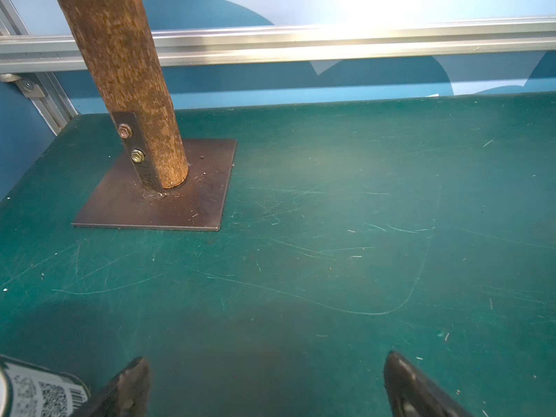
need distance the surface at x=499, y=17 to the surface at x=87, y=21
Close to 0.494 meters.
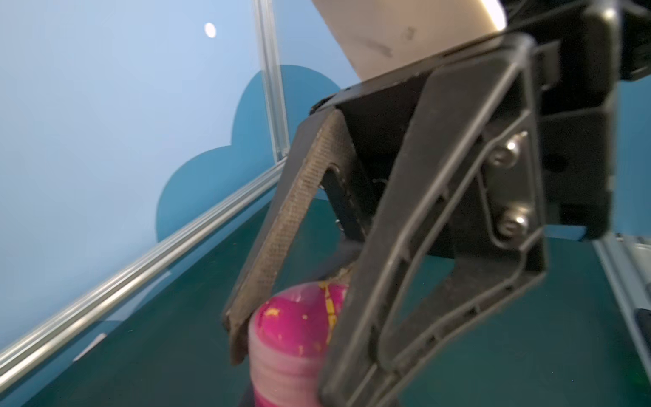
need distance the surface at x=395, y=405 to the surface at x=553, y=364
Close to 0.442 meters.
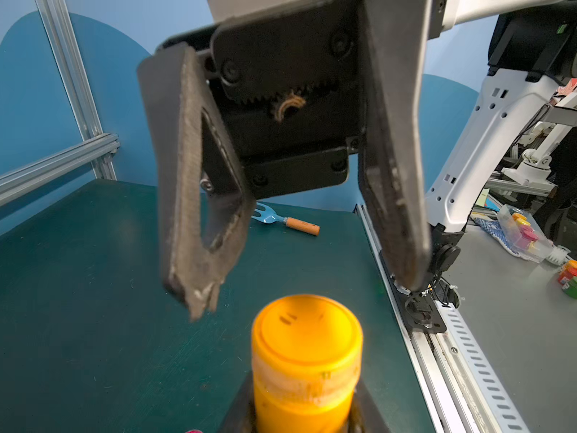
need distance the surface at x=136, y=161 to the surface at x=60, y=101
Close to 0.170 meters.
